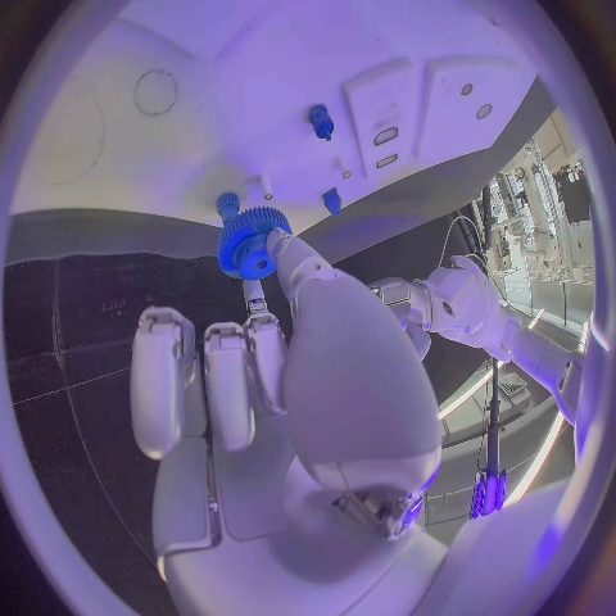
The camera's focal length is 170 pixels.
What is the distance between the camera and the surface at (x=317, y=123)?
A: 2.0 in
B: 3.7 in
B
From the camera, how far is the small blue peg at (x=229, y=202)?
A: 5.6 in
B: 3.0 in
A
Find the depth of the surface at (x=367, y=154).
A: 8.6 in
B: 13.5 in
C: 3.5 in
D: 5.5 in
D
